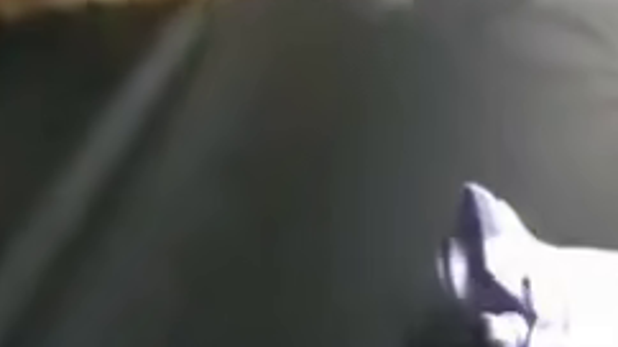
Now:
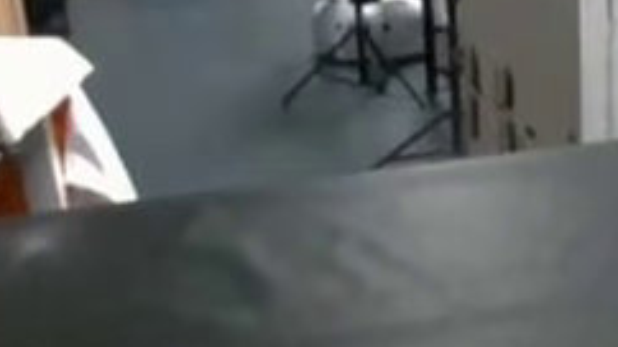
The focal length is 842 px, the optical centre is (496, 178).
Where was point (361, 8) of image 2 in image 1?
out of view
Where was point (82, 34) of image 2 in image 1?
out of view
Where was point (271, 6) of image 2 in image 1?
out of view
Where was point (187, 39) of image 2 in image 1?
out of view
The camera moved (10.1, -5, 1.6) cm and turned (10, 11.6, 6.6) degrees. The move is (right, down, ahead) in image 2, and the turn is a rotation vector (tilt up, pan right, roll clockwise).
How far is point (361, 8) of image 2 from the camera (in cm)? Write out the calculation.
Same point in image 1: out of view, so can't triangulate
Estimated depth ≈ 364.8 cm
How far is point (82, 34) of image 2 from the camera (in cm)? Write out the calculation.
Same point in image 1: out of view, so can't triangulate
Estimated depth ≈ 444.0 cm
